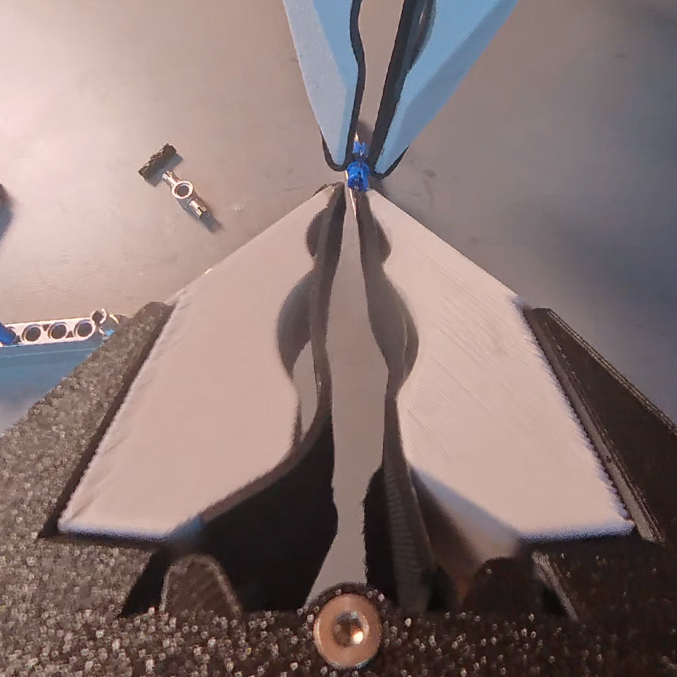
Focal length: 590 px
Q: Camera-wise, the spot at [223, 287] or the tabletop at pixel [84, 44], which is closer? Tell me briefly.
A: The spot at [223, 287] is closer to the camera.
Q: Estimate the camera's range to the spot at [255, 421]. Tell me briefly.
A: The camera is 80 mm from the spot at [255, 421].
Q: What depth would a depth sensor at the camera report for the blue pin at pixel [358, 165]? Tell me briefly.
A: Maybe 149 mm.
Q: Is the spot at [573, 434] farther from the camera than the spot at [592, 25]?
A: no
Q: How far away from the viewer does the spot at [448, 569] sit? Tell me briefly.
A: That's 78 mm.
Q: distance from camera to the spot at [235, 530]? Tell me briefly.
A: Estimated at 70 mm.
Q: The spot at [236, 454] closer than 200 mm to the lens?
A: yes
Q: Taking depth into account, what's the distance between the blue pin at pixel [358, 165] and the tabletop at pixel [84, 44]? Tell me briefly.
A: Around 172 mm, point to point.
